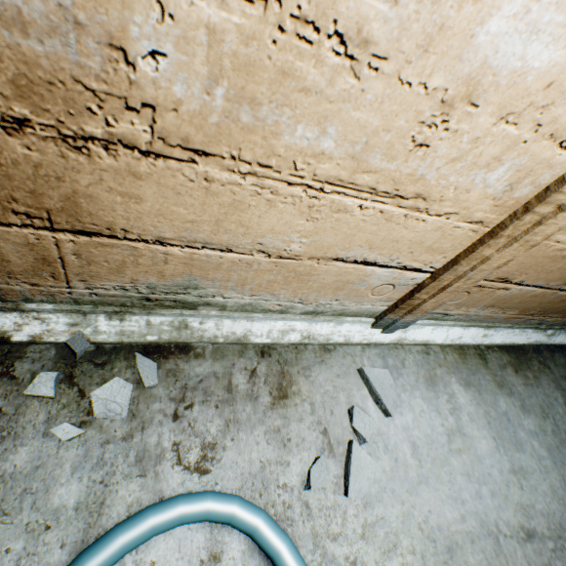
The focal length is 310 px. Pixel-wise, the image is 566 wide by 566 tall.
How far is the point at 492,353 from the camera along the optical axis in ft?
7.39

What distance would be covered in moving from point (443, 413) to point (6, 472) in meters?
2.01

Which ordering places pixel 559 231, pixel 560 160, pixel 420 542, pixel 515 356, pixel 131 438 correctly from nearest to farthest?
pixel 560 160, pixel 131 438, pixel 559 231, pixel 420 542, pixel 515 356

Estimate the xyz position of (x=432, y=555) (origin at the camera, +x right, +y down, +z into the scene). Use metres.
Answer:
(0.66, 1.20, 1.37)

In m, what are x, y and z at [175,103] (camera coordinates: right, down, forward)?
(-0.22, -0.37, 0.65)

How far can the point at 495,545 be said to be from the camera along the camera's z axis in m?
1.49

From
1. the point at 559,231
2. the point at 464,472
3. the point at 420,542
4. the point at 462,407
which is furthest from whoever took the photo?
the point at 462,407

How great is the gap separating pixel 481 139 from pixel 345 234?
457 millimetres

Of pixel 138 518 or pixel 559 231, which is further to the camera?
pixel 559 231

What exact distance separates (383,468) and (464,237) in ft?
3.71

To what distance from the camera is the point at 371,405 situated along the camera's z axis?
166 cm

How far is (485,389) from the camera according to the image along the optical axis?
2035 mm

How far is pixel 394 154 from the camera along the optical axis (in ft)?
2.75

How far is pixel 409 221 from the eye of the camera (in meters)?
1.08

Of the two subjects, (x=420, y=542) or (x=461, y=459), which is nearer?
(x=420, y=542)

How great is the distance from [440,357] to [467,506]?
0.81m

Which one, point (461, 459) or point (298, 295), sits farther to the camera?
point (461, 459)

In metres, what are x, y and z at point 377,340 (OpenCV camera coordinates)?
(0.56, 0.34, 1.86)

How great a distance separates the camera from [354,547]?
1273 millimetres

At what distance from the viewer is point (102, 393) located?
3.93 ft

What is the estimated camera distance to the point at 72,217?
86 cm

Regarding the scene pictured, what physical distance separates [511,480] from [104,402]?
2129 mm

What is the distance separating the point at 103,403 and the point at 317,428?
0.93 meters
